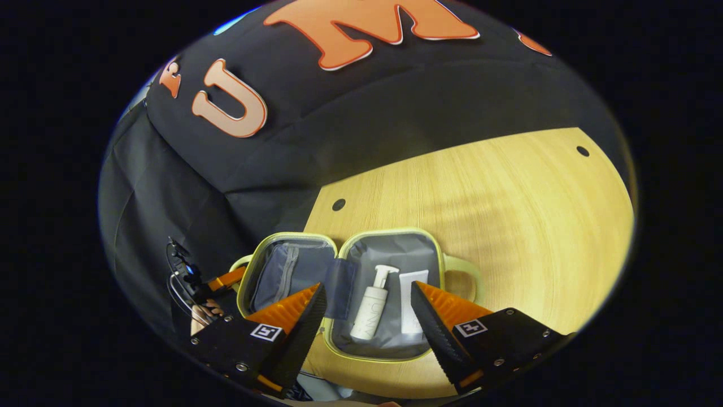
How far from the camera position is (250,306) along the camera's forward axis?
0.298 metres

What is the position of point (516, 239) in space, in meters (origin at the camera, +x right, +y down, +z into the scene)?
(0.303, 0.070, 0.256)

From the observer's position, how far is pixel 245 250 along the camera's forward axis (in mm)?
778

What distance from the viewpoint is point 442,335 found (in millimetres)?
65

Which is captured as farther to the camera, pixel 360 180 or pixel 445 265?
pixel 360 180

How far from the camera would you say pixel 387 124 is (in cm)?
40.5

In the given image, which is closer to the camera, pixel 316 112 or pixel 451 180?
pixel 316 112

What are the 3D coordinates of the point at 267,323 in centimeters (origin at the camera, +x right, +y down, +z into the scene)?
(-5.5, 7.6, 7.5)

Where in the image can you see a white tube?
(408,296)

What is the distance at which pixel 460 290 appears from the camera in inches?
10.20

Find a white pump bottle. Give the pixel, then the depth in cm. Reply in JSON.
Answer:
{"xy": [370, 316], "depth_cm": 24.5}

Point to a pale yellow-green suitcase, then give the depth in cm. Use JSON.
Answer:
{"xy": [390, 235], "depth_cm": 34.7}

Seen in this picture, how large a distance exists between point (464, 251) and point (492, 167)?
0.271m

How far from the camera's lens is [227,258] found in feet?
2.274

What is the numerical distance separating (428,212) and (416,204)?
0.149ft

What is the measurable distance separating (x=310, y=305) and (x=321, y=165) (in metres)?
0.519

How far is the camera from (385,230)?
1.145 feet

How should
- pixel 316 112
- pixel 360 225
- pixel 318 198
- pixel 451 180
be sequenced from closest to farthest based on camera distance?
pixel 316 112 < pixel 451 180 < pixel 360 225 < pixel 318 198

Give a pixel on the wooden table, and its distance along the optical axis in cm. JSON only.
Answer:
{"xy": [509, 215], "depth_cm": 29.3}

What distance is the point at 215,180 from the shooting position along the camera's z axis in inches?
20.98

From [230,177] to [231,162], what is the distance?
0.278ft
